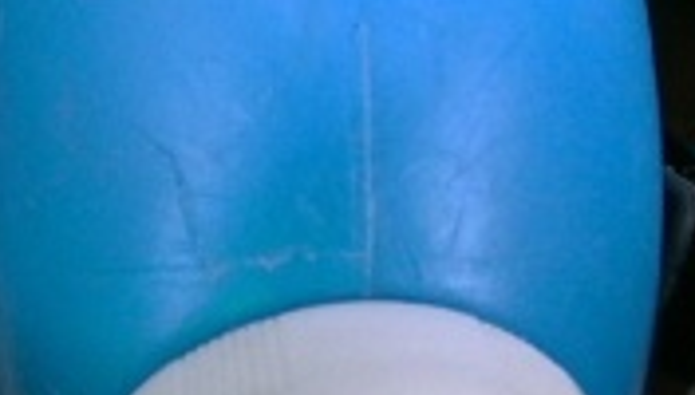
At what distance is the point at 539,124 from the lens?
0.231 feet

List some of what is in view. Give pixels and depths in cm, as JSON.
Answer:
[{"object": "blue bottle", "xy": [309, 29], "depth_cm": 6.5}]

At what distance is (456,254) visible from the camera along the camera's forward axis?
68mm

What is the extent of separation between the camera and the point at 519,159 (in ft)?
0.23

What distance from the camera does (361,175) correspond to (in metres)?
0.07

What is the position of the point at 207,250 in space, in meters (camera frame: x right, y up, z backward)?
(-0.011, -0.004, -0.064)

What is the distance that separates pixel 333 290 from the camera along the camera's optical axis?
0.07 meters

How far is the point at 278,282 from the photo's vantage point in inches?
2.54

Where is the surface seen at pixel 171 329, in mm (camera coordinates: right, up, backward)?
(-13, -10, -64)

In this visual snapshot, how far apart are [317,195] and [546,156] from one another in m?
0.02

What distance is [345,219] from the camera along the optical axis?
6.5 centimetres

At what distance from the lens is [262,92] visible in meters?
0.06
